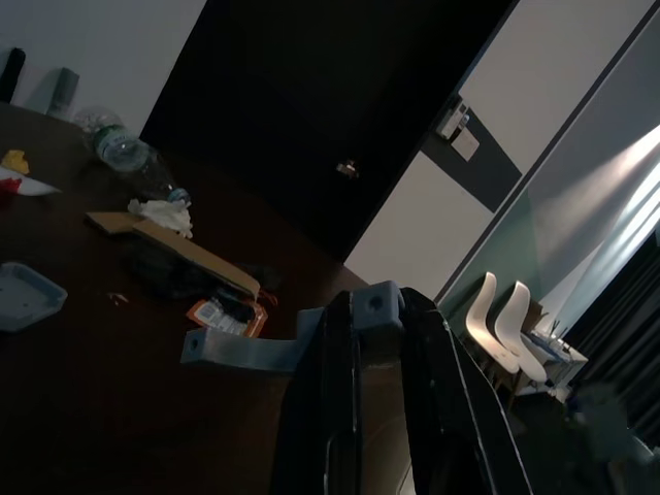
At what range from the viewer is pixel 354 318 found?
9.6 cm

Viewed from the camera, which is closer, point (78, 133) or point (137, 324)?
point (137, 324)

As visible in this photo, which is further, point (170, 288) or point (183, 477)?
point (170, 288)

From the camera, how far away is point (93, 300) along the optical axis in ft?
1.118

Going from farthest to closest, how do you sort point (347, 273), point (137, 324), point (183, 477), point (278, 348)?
point (347, 273) > point (137, 324) > point (183, 477) > point (278, 348)

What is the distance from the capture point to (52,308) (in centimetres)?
29.8

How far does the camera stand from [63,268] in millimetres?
355

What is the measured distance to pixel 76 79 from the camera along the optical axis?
2.590 feet

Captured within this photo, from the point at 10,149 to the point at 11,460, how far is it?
0.432 m

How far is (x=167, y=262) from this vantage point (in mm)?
435

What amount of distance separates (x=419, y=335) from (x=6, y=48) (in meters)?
0.928

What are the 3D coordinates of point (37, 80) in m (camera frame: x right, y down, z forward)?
(-0.547, -0.301, 0.763)

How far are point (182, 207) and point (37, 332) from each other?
29.4cm

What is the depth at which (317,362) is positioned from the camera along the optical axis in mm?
81

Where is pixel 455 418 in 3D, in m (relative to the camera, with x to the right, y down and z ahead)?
(0.019, 0.028, 0.067)

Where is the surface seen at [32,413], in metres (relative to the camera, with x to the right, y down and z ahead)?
(-0.164, 0.091, 0.224)

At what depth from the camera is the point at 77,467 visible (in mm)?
213

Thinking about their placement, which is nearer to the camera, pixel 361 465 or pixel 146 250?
pixel 361 465

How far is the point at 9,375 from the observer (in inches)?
9.31

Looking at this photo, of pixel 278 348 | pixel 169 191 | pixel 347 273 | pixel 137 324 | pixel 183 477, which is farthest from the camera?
pixel 347 273

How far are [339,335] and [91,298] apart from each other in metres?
0.327

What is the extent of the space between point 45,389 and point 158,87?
814mm

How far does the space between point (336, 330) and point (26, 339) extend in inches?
10.68
